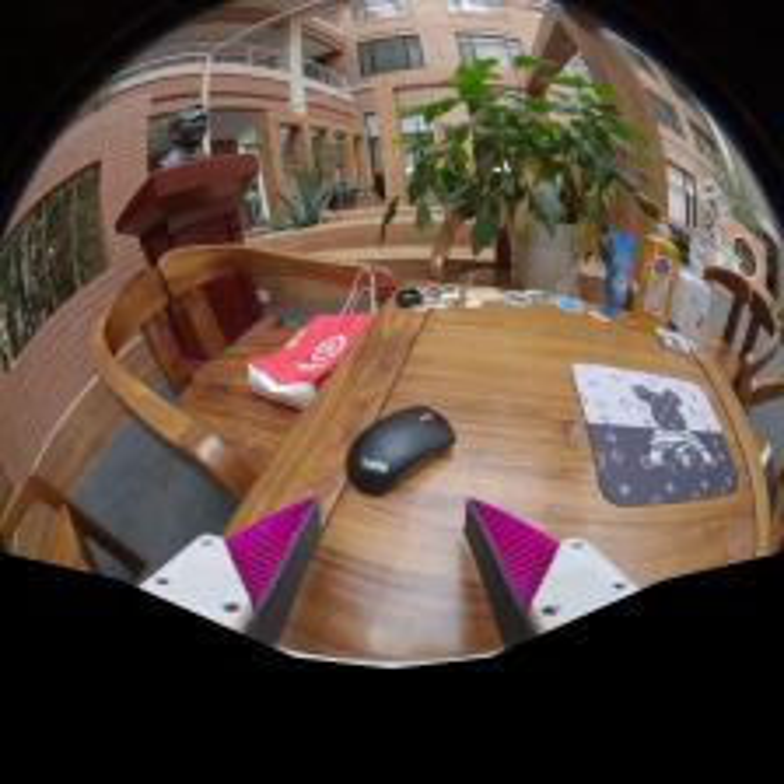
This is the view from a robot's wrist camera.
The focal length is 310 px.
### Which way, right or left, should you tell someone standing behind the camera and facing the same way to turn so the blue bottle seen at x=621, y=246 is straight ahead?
right

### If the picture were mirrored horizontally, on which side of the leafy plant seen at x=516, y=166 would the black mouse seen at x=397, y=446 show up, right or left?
right

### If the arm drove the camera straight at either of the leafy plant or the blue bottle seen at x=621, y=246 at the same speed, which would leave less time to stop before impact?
the blue bottle

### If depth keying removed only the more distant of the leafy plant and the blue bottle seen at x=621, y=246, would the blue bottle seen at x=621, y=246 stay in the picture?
yes

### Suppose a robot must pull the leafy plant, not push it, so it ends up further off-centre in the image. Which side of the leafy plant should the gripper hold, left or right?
right

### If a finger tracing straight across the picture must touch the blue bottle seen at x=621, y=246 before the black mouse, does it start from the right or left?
right

